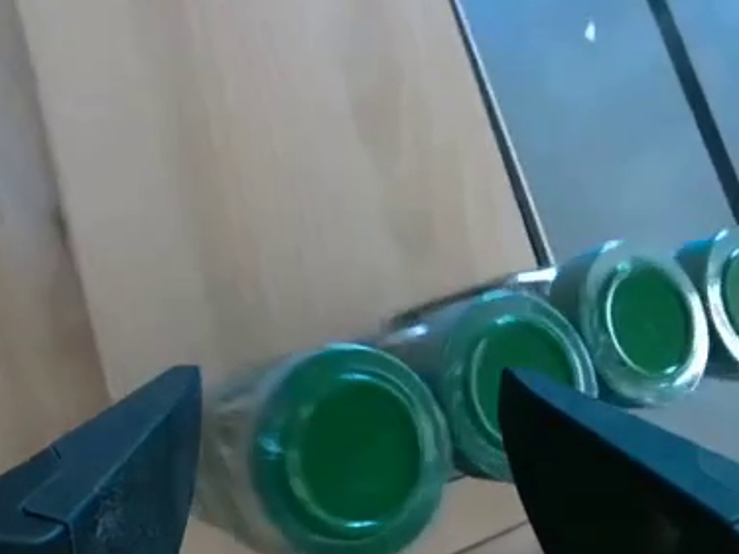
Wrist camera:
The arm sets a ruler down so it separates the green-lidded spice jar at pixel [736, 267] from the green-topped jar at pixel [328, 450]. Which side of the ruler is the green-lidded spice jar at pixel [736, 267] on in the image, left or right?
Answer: right
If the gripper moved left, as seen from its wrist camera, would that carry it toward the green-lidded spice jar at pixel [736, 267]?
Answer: no
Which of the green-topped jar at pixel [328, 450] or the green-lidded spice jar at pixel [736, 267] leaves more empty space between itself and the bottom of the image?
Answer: the green-lidded spice jar
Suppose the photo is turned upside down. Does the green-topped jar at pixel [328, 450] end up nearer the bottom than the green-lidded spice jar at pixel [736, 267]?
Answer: no
